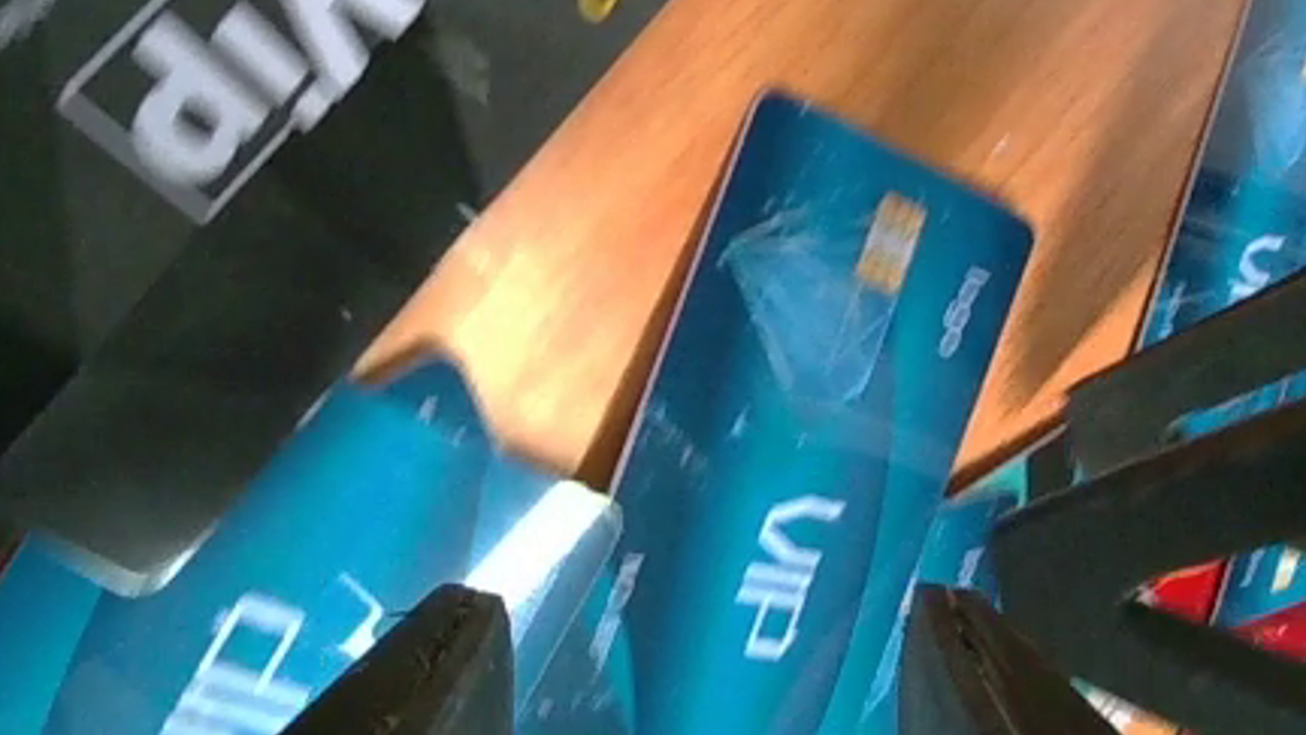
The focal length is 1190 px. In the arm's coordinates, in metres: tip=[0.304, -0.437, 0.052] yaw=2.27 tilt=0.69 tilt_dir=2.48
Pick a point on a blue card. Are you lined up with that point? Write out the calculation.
Blue card: pixel (838, 322)
Spot straight below the gripper: (508, 487)
Gap right in the image: about 0.046 m
Gap up in the image: about 0.006 m
Image right, in the arm's axes = (cos(yaw), sin(yaw)) = (cos(2.27), sin(2.27)) = (-0.644, 0.765)
Image up, in the arm's axes = (-sin(yaw), cos(yaw)) = (-0.765, -0.644)
Move = gap right * image right + gap up * image up = 0.046 * (-0.644, 0.765) + 0.006 * (-0.765, -0.644) = (-0.034, 0.031) m
Target = tip + move = (0.304, -0.437) + (-0.034, 0.031) = (0.270, -0.406) m
Distance to move = sqrt((-0.034)^2 + 0.031^2) = 0.046 m
Lined up (within 0.02 m)? 0.046 >= 0.02, so no
